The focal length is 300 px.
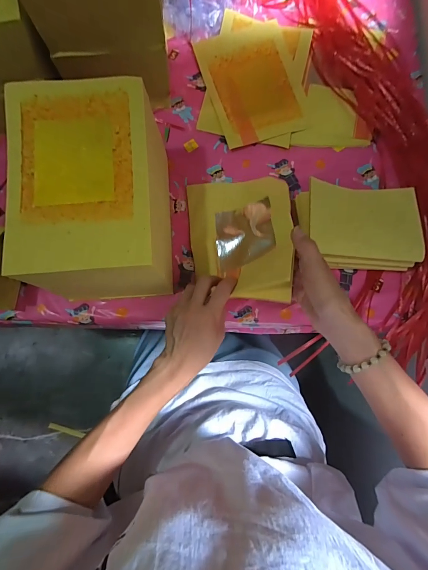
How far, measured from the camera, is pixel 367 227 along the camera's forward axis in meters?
0.416

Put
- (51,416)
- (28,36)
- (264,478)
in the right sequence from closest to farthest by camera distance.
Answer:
(264,478) < (28,36) < (51,416)

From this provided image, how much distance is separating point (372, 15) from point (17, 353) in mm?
1444

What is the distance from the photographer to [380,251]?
417 millimetres

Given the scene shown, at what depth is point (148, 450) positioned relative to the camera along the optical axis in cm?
44.4

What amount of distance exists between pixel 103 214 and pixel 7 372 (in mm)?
1146

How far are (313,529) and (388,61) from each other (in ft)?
2.266

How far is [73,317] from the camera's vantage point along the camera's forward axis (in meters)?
0.445

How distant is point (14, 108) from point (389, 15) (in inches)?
26.05

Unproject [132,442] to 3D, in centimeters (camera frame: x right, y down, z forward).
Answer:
(-9.5, 18.5, 34.5)

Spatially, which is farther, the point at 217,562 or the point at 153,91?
the point at 153,91

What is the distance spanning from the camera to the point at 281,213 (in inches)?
16.20

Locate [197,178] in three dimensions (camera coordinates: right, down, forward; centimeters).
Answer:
(-2.7, -17.8, 49.1)

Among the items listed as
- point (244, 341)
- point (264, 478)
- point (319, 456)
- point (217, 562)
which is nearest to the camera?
point (217, 562)

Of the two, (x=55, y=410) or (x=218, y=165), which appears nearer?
(x=218, y=165)

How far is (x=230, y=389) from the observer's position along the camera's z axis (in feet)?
1.829

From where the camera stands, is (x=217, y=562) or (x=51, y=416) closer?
(x=217, y=562)

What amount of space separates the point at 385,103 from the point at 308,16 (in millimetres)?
222

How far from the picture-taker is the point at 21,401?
3.664 feet

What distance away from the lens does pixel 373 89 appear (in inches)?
19.84

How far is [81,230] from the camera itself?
0.321m

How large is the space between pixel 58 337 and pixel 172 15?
1.059m

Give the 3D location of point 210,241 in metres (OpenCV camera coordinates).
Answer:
(-0.005, -0.067, 0.454)
